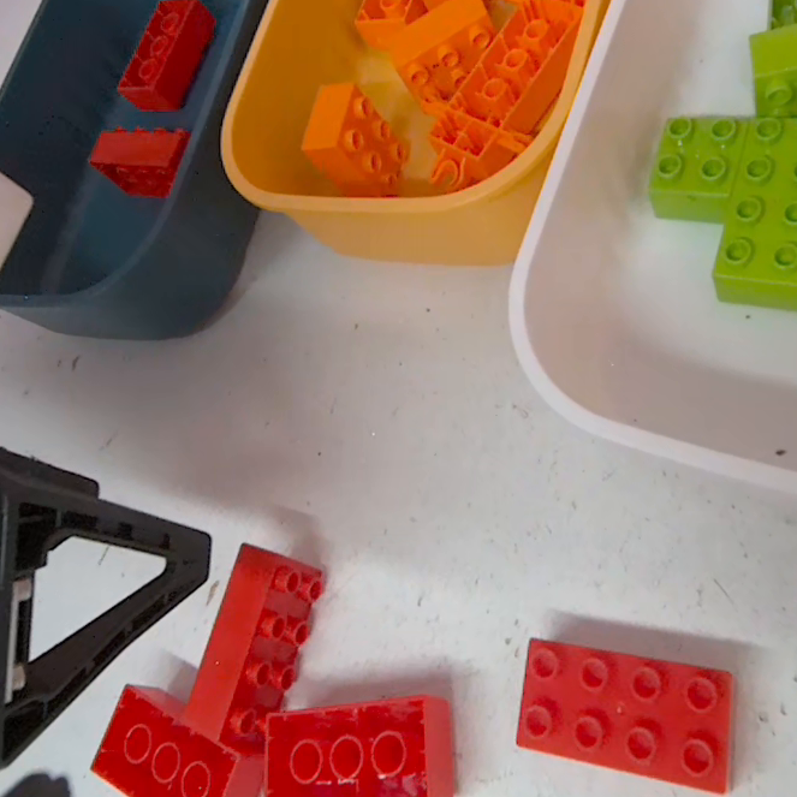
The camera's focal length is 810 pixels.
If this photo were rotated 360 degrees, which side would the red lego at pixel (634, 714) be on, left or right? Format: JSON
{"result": "right"}
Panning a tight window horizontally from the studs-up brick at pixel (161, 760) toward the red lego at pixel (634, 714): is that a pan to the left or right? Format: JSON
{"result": "right"}
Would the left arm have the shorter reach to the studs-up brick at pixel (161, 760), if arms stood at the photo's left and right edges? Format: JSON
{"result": "yes"}
